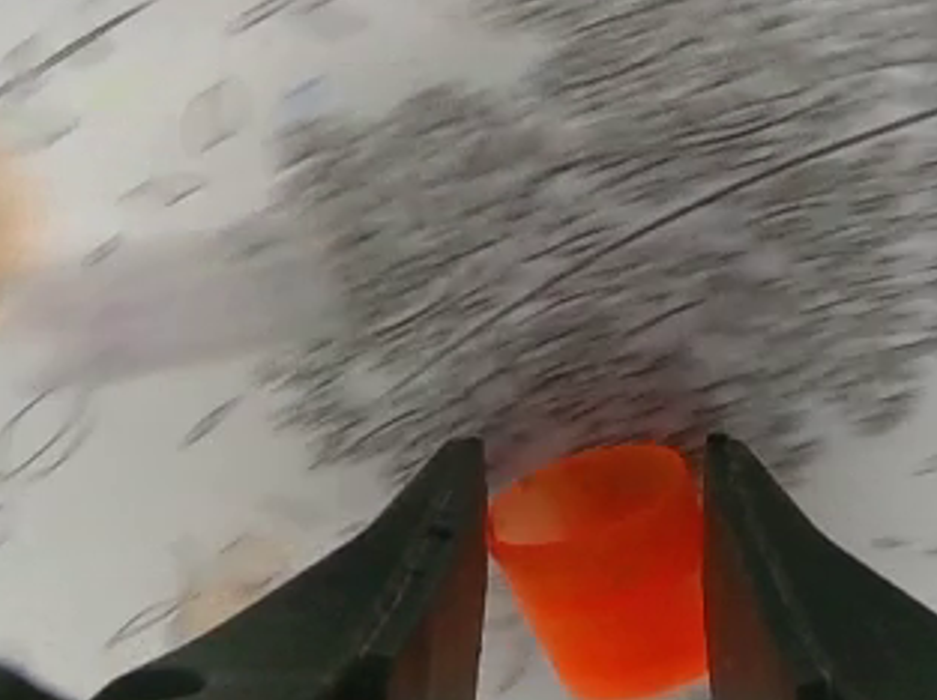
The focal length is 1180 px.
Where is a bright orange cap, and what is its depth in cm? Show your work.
Location: (597, 533)
Edges: (565, 458), (679, 686)
Span in pixels = sqrt((679 - 565)^2 + (686 - 458)^2) = 255 px
Physical span: about 3.2 cm
Depth = focal length * physical span / span in pixels = 1180 * 3.2 / 255 = 14.8 cm
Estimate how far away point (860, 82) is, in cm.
13.0
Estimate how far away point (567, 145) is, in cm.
13.4
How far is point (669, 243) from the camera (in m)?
0.139
